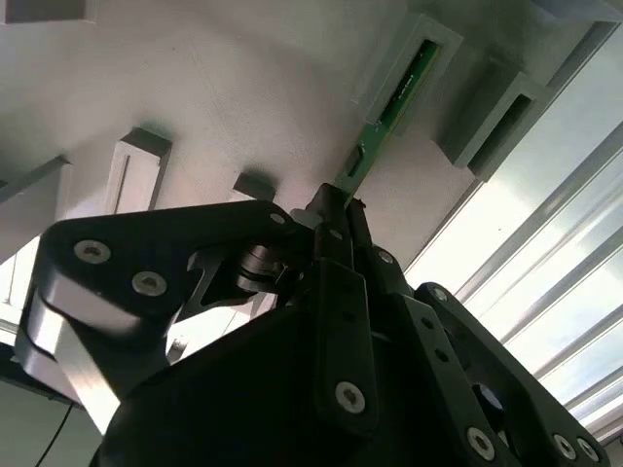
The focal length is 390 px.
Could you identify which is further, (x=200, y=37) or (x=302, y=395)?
(x=200, y=37)

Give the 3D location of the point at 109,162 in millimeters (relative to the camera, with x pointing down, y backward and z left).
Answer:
(-29, -163, 85)

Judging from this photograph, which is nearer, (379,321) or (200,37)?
(379,321)

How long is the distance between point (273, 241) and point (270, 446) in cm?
6.0

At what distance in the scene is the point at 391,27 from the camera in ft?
0.436

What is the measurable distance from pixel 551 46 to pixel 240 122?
0.384 feet

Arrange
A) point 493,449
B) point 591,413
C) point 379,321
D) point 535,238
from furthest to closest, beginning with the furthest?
point 591,413, point 535,238, point 379,321, point 493,449

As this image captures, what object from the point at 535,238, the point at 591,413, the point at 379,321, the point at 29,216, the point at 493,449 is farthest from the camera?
the point at 591,413

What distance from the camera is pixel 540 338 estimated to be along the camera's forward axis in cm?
21.7

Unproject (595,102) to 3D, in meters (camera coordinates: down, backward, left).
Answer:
(-0.050, -0.149, -0.112)

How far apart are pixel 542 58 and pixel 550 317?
139 mm

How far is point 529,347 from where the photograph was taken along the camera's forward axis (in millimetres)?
222

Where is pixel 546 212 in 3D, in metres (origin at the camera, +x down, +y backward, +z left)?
(-0.008, -0.176, -0.109)

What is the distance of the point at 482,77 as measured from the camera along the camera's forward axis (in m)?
0.142

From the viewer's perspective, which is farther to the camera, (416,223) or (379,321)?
(416,223)

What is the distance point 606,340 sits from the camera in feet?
0.708

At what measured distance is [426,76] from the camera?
121 mm

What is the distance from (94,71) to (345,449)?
0.153m

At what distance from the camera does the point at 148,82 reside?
145mm

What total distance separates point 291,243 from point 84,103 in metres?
0.105

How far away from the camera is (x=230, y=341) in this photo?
7.6 centimetres

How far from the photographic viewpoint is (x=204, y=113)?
0.493ft

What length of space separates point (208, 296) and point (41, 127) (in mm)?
115
